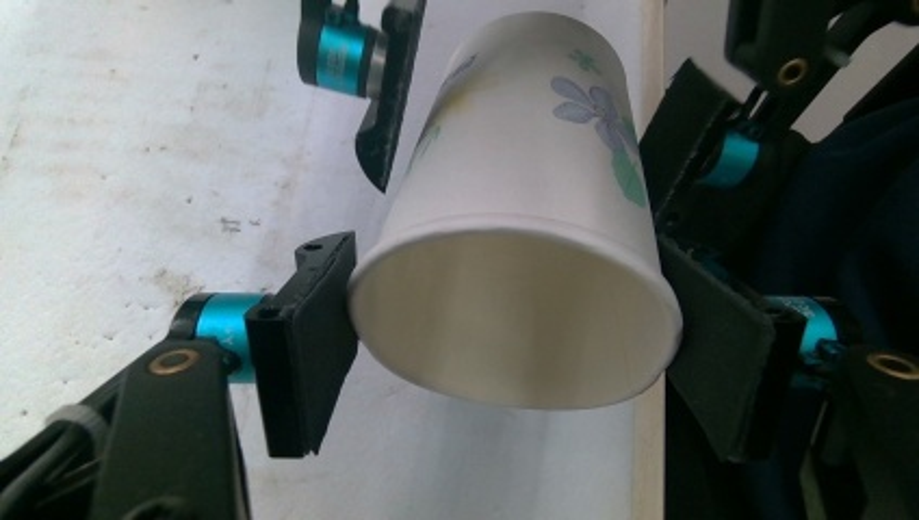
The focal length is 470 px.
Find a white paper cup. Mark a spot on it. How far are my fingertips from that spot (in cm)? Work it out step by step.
Where the fingertips would meet: pixel (499, 290), depth ≈ 11.4 cm
White paper cup: pixel (534, 230), depth ≈ 6.2 cm
Ahead = object depth − fingertip depth = 6.2 − 11.4 = -5.2 cm
Right of the fingertips ≈ 0.0 cm
Down from the fingertips ≈ -1.1 cm
Straight-line distance = √(ahead² + right² + down²) = √((-5.2)² + 0.0² + (-1.1)²) = 5.3 cm
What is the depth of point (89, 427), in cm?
6.2
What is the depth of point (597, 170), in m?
0.072
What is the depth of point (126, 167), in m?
0.193
